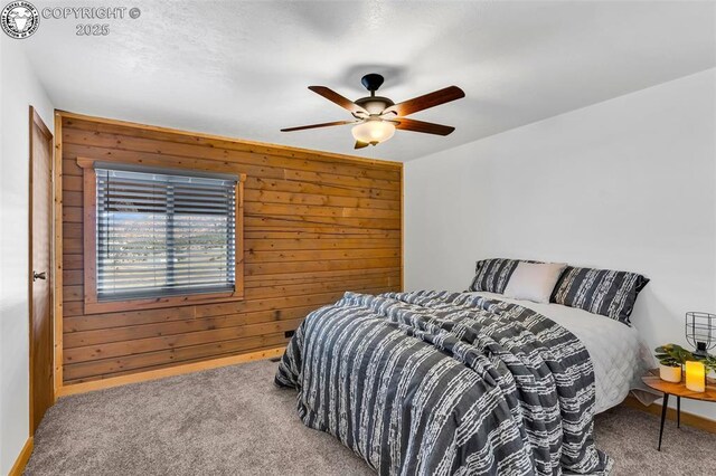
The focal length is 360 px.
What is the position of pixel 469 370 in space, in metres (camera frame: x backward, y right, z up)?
(-1.71, 0.53, -0.63)

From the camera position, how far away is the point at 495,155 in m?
3.97

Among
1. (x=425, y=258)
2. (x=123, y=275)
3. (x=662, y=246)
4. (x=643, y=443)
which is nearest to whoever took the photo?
(x=643, y=443)

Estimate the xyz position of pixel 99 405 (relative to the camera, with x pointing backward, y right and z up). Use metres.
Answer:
(-2.90, -2.07, -1.34)

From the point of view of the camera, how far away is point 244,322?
4016 mm

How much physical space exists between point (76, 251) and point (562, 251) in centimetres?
438

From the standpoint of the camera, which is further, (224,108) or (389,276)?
(389,276)

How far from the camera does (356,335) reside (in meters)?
2.28

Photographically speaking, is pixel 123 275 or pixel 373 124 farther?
pixel 123 275

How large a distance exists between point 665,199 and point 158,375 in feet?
15.1

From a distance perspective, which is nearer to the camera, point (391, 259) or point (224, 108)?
point (224, 108)

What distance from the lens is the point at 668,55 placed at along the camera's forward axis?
2295 millimetres

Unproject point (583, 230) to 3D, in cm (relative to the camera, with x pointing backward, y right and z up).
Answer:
(-320, 199, 6)

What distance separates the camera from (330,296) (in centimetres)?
464

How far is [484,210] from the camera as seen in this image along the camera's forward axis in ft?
13.4

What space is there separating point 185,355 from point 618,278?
13.0ft

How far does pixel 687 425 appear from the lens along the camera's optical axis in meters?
2.55

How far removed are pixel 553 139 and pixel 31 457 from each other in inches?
182

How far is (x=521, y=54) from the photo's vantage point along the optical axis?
7.30ft

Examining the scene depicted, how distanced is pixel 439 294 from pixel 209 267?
239 cm

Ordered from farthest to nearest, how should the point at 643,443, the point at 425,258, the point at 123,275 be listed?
the point at 425,258 → the point at 123,275 → the point at 643,443

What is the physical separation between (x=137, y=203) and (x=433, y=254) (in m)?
3.40

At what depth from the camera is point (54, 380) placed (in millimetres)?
3033
